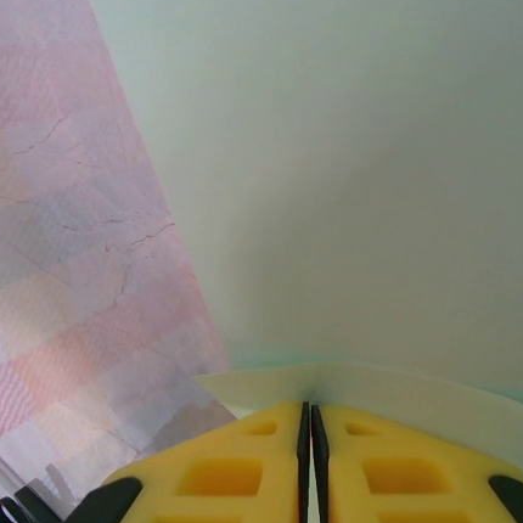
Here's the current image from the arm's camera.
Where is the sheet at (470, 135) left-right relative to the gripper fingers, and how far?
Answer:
Right by 1.7 centimetres
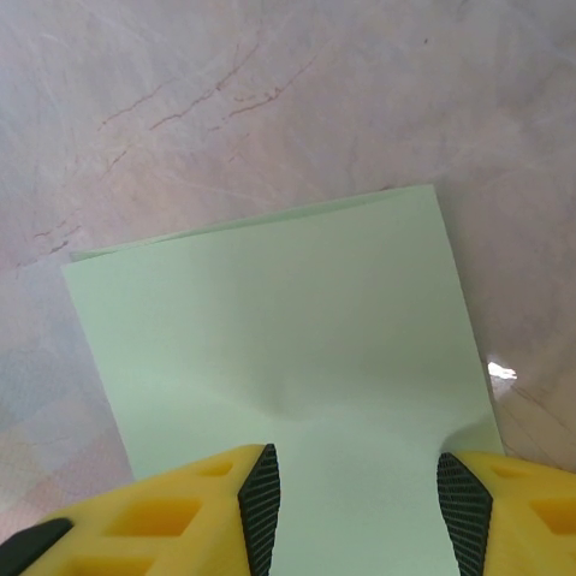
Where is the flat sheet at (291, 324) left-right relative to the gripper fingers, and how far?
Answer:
Left by 1.4 centimetres
